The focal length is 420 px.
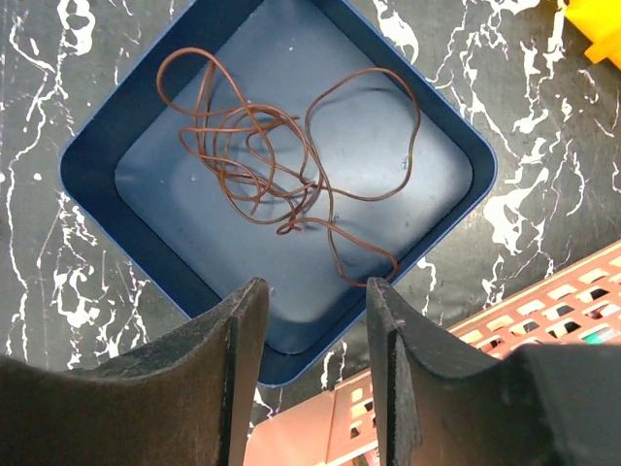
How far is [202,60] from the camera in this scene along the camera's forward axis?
0.917 ft

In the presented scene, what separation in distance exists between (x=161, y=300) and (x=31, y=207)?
11.5 cm

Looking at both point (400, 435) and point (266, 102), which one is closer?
point (400, 435)

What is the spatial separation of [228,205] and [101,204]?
0.076 metres

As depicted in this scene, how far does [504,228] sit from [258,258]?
0.165 meters

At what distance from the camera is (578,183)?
26.0 centimetres

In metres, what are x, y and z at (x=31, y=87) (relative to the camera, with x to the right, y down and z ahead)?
(-0.194, -0.101, 0.304)

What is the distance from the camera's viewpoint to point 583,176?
260mm

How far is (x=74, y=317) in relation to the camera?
1.020 feet

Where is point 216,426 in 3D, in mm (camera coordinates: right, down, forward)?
(-19, 40, 87)

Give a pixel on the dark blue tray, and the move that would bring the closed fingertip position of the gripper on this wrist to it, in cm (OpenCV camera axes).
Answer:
[123,121], offset (-11.5, -8.7, 11.4)

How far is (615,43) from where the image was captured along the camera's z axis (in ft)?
0.732

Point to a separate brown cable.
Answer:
[274, 146]

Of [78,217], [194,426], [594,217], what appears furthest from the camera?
[78,217]

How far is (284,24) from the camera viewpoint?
276mm

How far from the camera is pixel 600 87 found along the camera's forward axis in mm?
255

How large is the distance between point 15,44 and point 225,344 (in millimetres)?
320

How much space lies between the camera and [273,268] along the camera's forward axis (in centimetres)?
28.8
